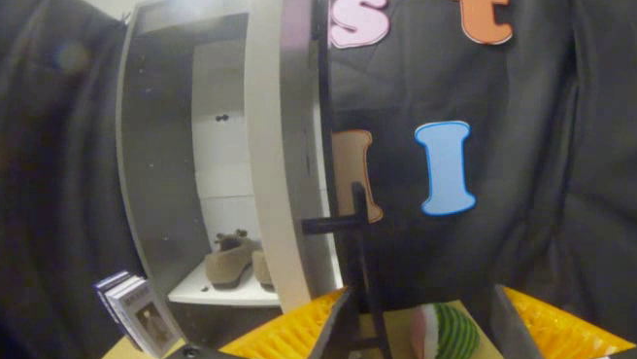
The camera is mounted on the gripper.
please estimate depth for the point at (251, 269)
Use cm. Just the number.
65.3
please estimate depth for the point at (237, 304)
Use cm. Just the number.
50.7
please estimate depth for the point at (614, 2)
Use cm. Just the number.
41.7
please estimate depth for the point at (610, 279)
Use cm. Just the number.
51.7
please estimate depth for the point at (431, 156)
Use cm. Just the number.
83.7
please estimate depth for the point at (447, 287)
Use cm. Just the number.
90.7
